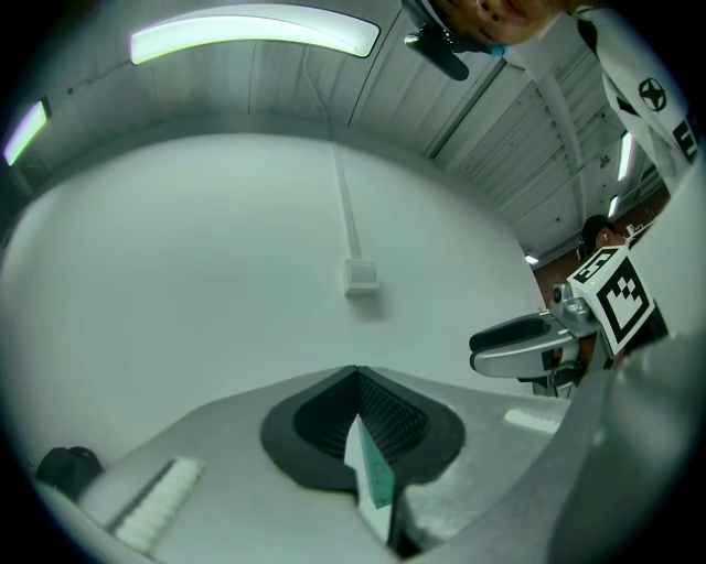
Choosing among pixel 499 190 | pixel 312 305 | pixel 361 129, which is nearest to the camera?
pixel 312 305

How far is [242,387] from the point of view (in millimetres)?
263

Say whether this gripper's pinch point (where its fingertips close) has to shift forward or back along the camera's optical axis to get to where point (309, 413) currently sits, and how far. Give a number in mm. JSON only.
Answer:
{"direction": "back", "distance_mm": 50}

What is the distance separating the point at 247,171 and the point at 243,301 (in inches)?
19.72

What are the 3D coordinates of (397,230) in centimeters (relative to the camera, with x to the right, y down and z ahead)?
(15.9, -19.5, 60.2)

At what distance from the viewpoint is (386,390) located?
2.83 inches

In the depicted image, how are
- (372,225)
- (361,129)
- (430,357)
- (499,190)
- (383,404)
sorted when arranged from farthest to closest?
1. (499,190)
2. (361,129)
3. (372,225)
4. (430,357)
5. (383,404)

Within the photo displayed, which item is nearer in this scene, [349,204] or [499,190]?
[349,204]

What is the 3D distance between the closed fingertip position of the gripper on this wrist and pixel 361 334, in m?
0.296

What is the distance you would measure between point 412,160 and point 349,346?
131.3cm

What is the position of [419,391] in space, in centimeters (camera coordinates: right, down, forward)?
(2.8, 4.8, 6.3)

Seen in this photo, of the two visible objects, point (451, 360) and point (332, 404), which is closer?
point (332, 404)

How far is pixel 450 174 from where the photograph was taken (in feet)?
4.185

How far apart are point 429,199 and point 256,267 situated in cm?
90.2

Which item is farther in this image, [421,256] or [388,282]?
[421,256]

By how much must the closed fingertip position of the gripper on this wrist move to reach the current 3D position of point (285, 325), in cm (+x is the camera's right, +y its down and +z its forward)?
(-16.3, 4.2, 23.4)

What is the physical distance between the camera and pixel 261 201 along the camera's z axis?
45.2 cm

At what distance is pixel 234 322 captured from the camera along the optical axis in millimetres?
307

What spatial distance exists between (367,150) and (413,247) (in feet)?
2.378

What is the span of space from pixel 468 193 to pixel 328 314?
1643 mm

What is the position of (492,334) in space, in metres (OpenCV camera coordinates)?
(0.173, 0.066, 0.171)

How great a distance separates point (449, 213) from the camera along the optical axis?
2.813ft

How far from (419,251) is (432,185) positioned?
0.685 metres

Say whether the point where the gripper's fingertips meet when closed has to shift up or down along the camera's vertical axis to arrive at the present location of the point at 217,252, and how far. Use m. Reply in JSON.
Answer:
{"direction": "up", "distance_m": 0.128}

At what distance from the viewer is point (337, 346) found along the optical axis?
14.37 inches

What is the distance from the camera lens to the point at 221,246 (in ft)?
1.167

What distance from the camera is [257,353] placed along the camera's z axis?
0.302 meters
